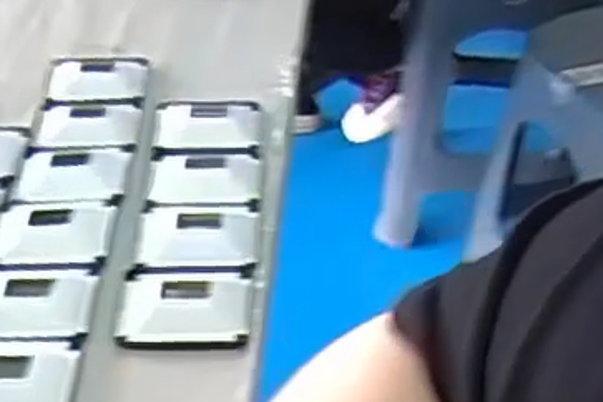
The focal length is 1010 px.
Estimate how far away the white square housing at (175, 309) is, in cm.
60.2
